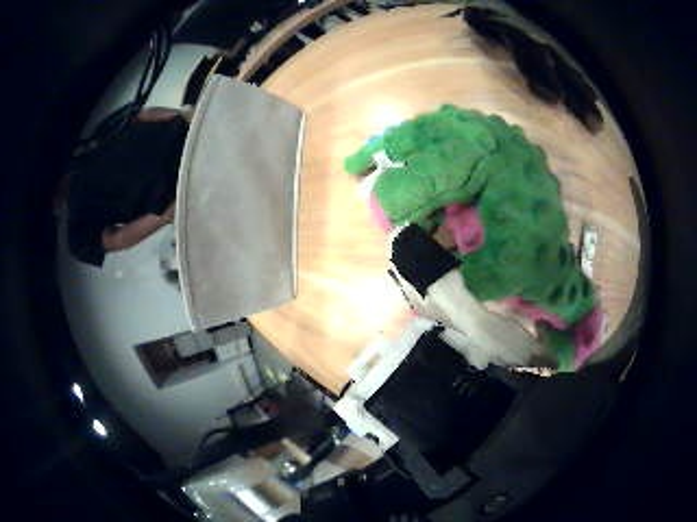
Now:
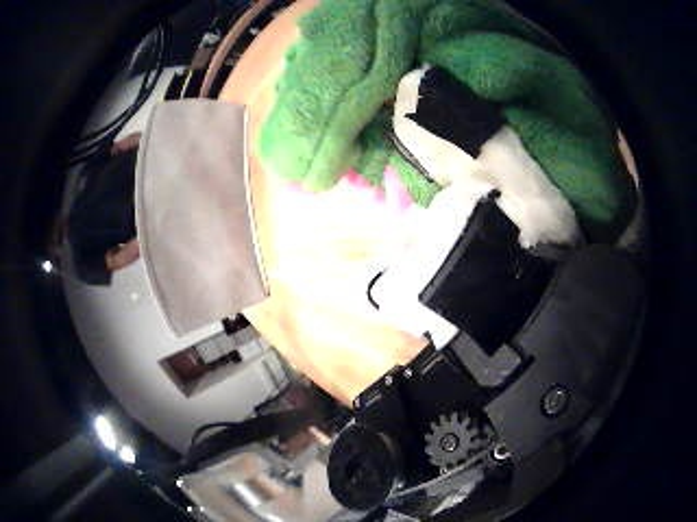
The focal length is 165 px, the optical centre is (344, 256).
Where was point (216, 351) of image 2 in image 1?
[194, 346]
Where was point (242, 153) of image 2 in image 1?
[296, 156]
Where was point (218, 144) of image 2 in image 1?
[277, 140]
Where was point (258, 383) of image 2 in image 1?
[231, 386]
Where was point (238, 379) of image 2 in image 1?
[211, 378]
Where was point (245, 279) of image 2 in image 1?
[279, 279]
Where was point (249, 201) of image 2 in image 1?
[296, 204]
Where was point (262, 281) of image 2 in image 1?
[293, 283]
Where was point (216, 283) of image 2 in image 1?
[251, 279]
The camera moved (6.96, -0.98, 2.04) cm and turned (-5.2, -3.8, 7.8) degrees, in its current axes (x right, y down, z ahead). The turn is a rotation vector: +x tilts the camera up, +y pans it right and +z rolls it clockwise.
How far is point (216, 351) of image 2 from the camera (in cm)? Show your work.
Match in image 1: (194, 346)
Lens distortion: too large to triangulate
Depth by eye ≈ 209.5 cm
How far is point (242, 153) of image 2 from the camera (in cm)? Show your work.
Match in image 1: (296, 156)
Lens distortion: too large to triangulate
Depth by eye ≈ 19.3 cm
